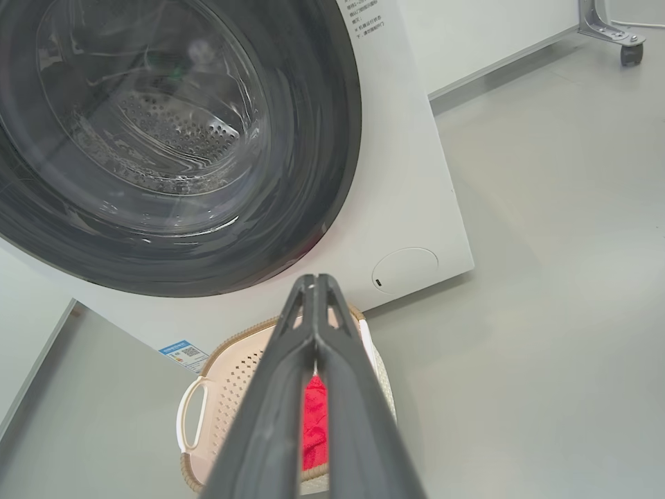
<question>Please tell me the depth of the point at (137, 464) as seen from the camera. Use a full sentence.</question>
<answer>As far as I can tell, the point at (137, 464) is 642 millimeters from the camera.</answer>
<question>Is the point at (218, 308) located more distant from the camera compared to the point at (172, 140)?</question>
<answer>Yes.</answer>
<question>Camera-to-point at (253, 213) range? Use a full sentence.</question>
<answer>Seen from the camera, the point at (253, 213) lies at a depth of 448 millimeters.</answer>
<question>The point at (253, 93) is how far from the camera? Use a full sentence.</question>
<answer>The camera's distance to the point at (253, 93) comes out to 392 millimeters.</answer>
<question>Quick check: how far is the point at (596, 392) from the point at (253, 213)? Use a full sentence.</question>
<answer>Measured point to point, the point at (596, 392) and the point at (253, 213) are 464 millimeters apart.</answer>
<question>Report the depth value at the point at (596, 392). Use a full sentence.</question>
<answer>In this image, the depth of the point at (596, 392) is roughly 376 millimeters.</answer>
<question>Can you tell how far the point at (260, 44) is from the camera? Use a full sentence.</question>
<answer>The point at (260, 44) sits 347 millimeters from the camera.</answer>
